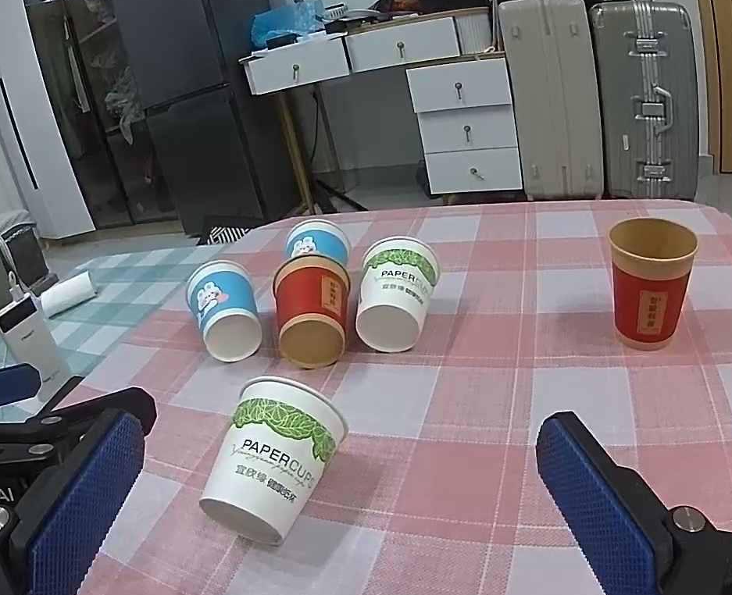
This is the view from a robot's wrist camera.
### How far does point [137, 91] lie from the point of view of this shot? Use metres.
1.89 m

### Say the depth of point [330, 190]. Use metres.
2.25 m

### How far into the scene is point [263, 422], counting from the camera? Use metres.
0.26 m

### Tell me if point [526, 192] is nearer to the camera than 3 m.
yes

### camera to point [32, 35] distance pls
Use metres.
1.97 m

